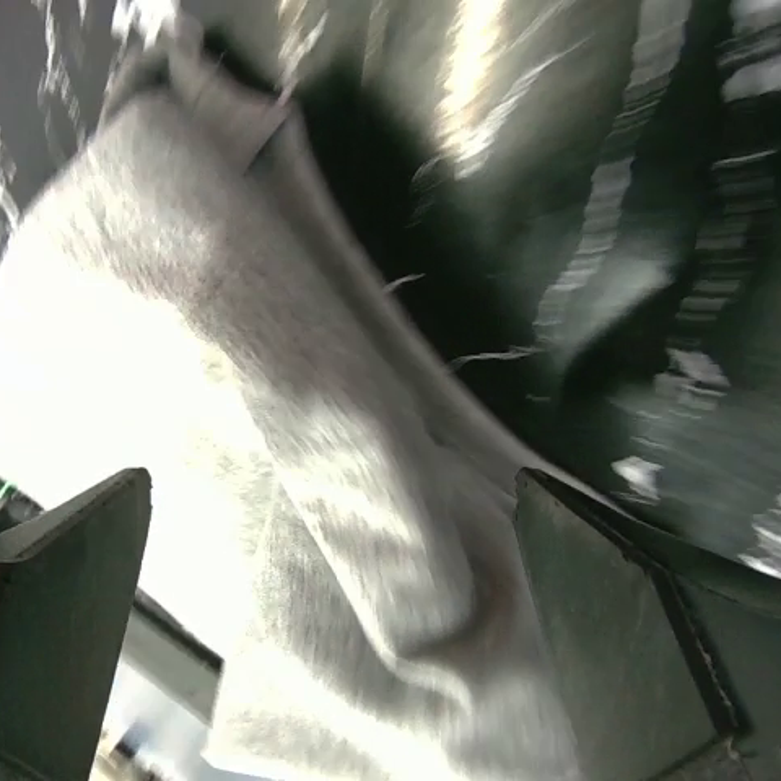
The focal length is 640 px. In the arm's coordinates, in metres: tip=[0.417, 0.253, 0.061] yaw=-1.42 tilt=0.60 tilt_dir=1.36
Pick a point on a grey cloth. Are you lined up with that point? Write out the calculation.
Grey cloth: pixel (383, 651)
Going straight down, the gripper lands at: (329, 480)
Gap right in the picture ≈ 0.025 m
Gap up in the picture ≈ -0.026 m
Picture right, in the arm's axes = (cos(yaw), sin(yaw)) = (cos(-1.42), sin(-1.42)) = (0.150, -0.989)
Picture up, in the arm's axes = (-sin(yaw), cos(yaw)) = (0.989, 0.150)
Move = gap right · picture right + gap up · picture up = 0.025 · (0.150, -0.989) + (-0.026) · (0.989, 0.150) = (-0.022, -0.029) m
Target = tip + move = (0.417, 0.253) + (-0.022, -0.029) = (0.395, 0.224) m
Length of the move = √((-0.022)² + (-0.029)²) = 0.036 m
Lined up (within 0.02 m)? 0.036 ≥ 0.02, so no
